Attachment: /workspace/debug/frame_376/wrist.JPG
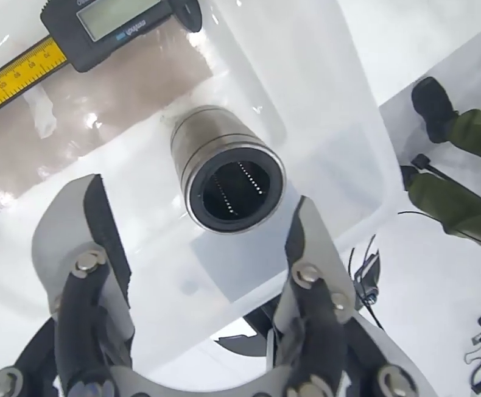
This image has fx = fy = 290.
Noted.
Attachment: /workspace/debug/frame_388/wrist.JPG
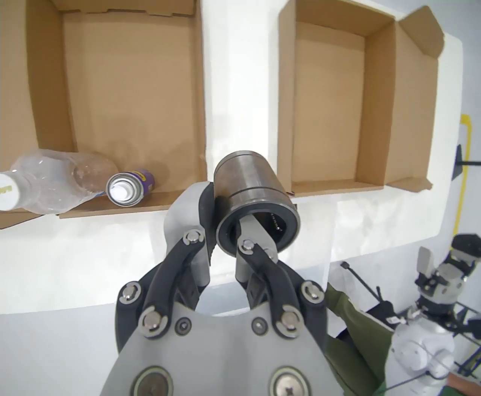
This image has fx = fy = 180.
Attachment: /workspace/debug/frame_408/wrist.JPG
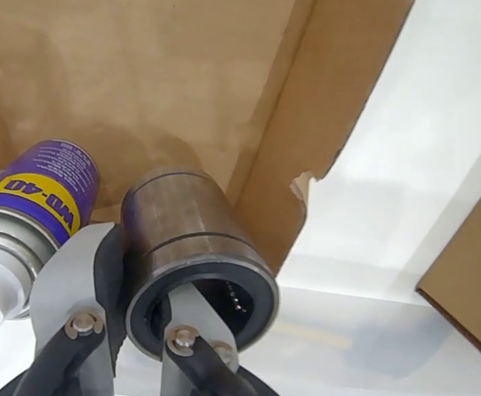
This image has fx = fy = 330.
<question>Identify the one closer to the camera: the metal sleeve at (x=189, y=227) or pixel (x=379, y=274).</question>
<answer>The metal sleeve at (x=189, y=227)</answer>
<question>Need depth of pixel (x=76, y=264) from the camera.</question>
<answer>~9.5 centimetres</answer>
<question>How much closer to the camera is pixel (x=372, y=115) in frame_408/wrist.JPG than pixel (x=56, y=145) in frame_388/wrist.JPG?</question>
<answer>3.5 centimetres</answer>
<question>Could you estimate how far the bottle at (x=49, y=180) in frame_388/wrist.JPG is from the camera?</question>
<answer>~15.6 centimetres</answer>
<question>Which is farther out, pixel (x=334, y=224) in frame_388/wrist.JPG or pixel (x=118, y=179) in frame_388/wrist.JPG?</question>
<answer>Pixel (x=334, y=224) in frame_388/wrist.JPG</answer>
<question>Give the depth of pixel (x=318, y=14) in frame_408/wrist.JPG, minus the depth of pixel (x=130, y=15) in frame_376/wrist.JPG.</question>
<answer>2.5 centimetres</answer>
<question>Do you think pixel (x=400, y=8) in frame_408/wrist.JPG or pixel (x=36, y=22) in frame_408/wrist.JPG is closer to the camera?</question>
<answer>Pixel (x=400, y=8) in frame_408/wrist.JPG</answer>
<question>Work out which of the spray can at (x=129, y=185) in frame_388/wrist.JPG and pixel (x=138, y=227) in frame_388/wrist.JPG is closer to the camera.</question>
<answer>The spray can at (x=129, y=185) in frame_388/wrist.JPG</answer>
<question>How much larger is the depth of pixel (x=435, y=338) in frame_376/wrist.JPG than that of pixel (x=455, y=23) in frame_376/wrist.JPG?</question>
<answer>~171.7 centimetres</answer>
